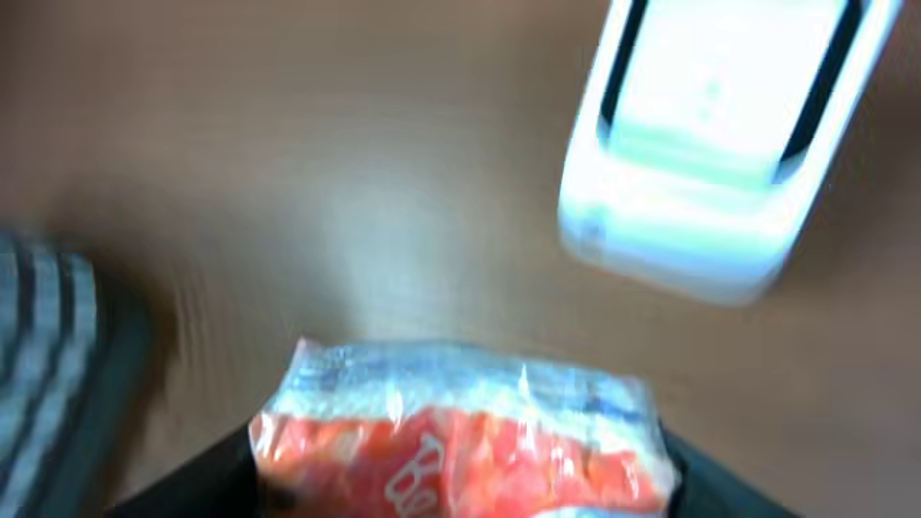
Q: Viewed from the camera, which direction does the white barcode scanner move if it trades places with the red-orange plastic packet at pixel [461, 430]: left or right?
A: Left
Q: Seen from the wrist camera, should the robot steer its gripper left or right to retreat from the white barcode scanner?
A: Left
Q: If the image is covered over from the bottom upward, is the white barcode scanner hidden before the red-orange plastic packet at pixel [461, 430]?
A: No
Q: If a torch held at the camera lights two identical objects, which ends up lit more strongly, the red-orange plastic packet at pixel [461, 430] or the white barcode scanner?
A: The red-orange plastic packet
